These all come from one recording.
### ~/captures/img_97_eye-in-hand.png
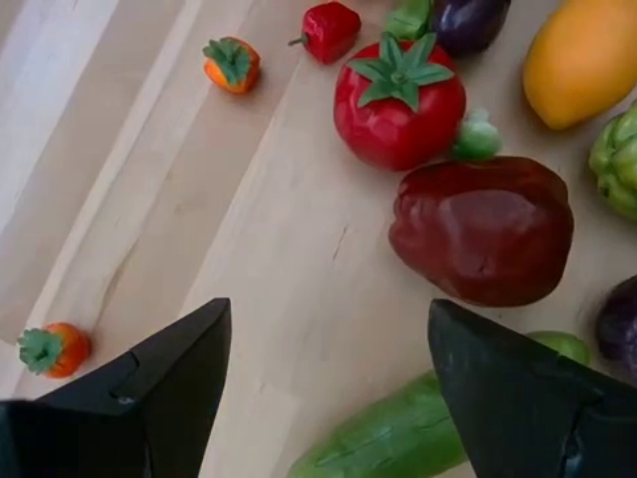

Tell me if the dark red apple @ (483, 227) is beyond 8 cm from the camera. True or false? True.
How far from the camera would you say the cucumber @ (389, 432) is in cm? 21.9 cm.
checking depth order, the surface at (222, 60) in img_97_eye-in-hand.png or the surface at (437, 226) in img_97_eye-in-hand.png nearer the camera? The surface at (437, 226) in img_97_eye-in-hand.png.
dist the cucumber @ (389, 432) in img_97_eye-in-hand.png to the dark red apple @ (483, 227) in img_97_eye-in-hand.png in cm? 11.2 cm.
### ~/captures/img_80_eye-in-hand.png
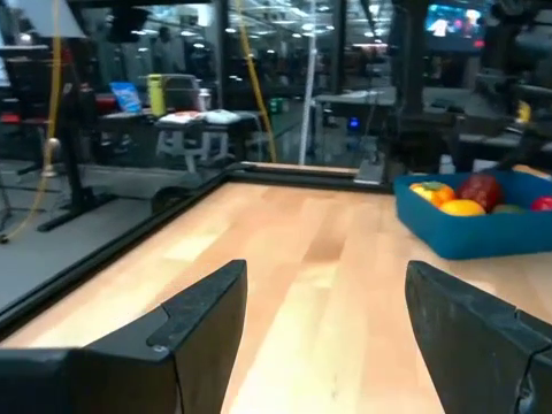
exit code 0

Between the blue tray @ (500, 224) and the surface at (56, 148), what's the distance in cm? 343.3 cm.
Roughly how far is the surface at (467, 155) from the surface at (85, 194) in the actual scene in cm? 320.3 cm.
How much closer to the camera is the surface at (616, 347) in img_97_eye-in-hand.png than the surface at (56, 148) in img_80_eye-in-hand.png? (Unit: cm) 293.1 cm.
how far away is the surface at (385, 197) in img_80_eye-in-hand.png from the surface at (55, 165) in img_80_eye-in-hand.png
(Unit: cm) 350.5 cm.
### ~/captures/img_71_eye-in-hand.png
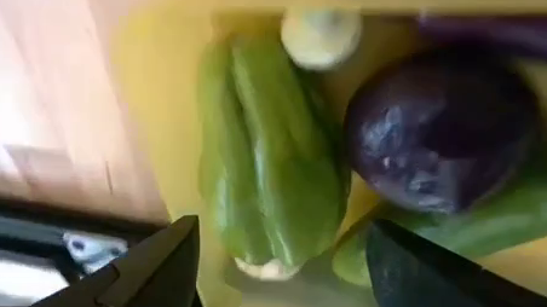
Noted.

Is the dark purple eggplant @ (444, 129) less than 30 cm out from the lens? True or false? True.
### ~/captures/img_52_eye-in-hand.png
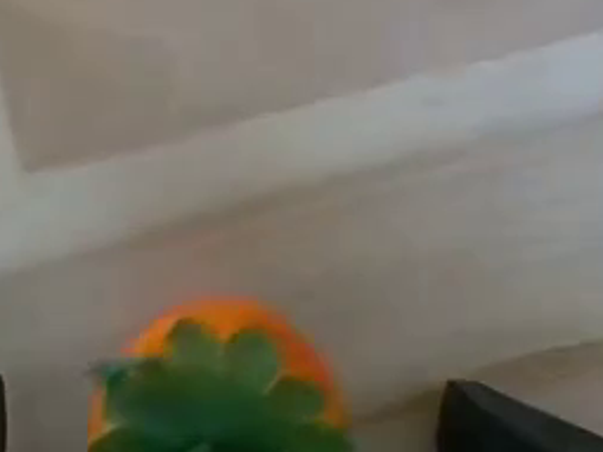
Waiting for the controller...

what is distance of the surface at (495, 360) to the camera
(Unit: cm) 11.8 cm.
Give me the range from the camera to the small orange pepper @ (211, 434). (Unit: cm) 8.4 cm.
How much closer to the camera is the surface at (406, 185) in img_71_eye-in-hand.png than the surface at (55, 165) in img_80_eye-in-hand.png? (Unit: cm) 329.5 cm.
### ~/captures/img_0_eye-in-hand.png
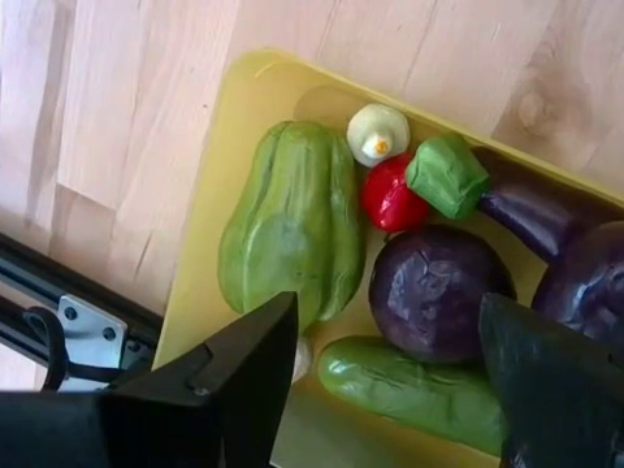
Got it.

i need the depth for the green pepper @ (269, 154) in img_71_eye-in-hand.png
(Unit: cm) 15.0 cm.
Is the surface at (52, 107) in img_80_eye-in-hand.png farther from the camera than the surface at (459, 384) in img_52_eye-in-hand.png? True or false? True.
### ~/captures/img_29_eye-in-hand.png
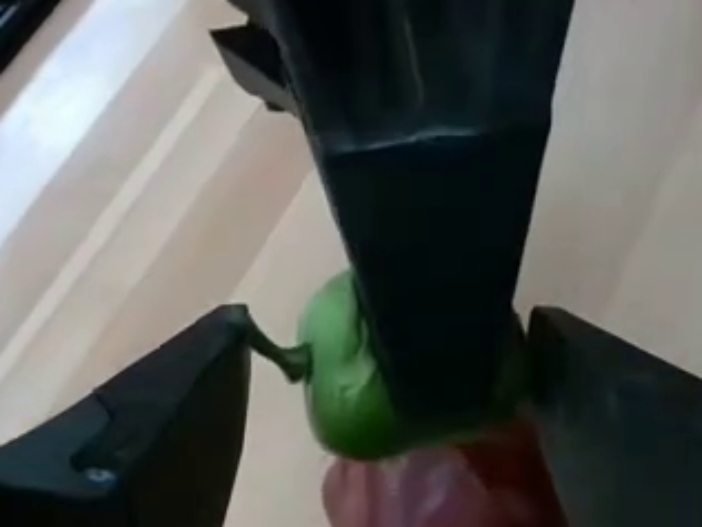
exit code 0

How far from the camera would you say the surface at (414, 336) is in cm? 9.5 cm.
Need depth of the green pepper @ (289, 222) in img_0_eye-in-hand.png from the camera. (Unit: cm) 18.4 cm.
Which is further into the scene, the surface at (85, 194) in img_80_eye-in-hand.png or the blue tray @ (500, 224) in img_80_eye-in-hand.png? The surface at (85, 194) in img_80_eye-in-hand.png.
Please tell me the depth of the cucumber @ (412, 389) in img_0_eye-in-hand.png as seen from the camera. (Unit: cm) 19.8 cm.
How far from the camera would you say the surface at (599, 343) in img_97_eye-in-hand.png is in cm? 23.1 cm.
